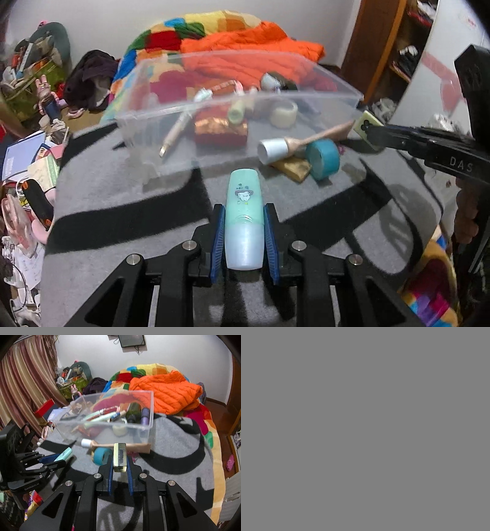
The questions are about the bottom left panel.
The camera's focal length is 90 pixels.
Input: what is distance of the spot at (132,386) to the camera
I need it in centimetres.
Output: 58.8 centimetres.
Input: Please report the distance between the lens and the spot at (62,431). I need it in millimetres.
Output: 231 millimetres.
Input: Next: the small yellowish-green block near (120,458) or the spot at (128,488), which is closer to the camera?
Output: The small yellowish-green block near (120,458).
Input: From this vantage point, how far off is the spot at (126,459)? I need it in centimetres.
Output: 11.0 centimetres.
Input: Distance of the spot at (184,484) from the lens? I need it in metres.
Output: 0.118 metres.
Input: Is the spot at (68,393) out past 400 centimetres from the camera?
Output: No.
